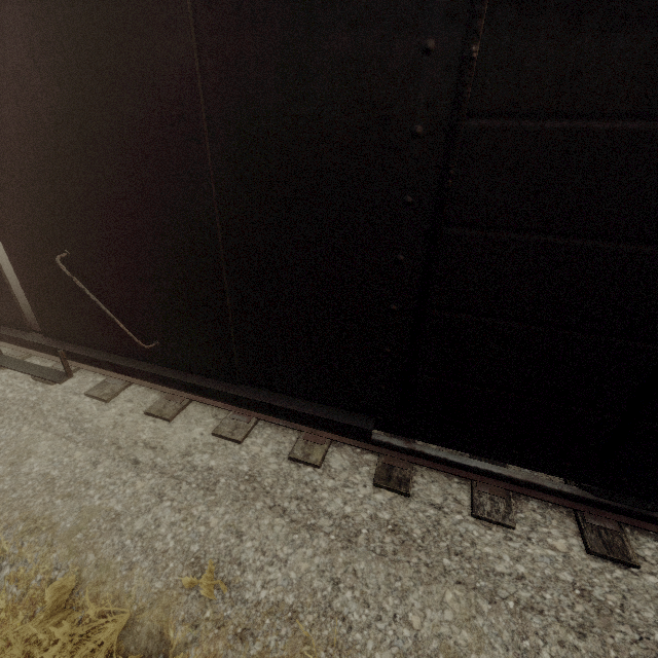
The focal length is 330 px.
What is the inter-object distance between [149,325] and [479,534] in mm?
3627

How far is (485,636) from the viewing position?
2574mm

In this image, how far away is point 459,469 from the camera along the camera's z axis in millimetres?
3629

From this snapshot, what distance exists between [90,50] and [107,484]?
3881 mm

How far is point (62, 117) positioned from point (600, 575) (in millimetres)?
5542

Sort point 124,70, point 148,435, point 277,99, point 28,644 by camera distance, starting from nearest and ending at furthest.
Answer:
1. point 277,99
2. point 124,70
3. point 28,644
4. point 148,435

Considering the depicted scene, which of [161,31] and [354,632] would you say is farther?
[354,632]

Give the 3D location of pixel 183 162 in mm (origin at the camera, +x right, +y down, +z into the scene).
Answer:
(-945, -1078, 2137)

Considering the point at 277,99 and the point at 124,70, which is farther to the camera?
the point at 124,70

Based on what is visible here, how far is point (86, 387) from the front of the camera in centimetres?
477

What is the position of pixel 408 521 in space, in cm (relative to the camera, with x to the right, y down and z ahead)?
(78, 188, 321)

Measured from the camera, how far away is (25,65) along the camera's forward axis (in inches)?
85.4

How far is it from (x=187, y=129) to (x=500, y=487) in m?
4.21

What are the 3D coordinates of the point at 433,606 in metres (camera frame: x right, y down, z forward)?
(0.87, 2.30, 2.74)

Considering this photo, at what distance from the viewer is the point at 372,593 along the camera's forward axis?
9.18 feet

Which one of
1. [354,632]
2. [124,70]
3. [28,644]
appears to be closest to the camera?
[124,70]

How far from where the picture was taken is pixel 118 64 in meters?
1.98

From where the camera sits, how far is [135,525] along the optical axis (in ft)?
10.6

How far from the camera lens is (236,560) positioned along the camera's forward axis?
118 inches

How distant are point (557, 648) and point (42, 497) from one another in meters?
4.90

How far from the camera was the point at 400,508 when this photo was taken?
130 inches

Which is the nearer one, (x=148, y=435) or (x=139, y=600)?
(x=139, y=600)

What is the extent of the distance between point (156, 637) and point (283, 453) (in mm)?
1790
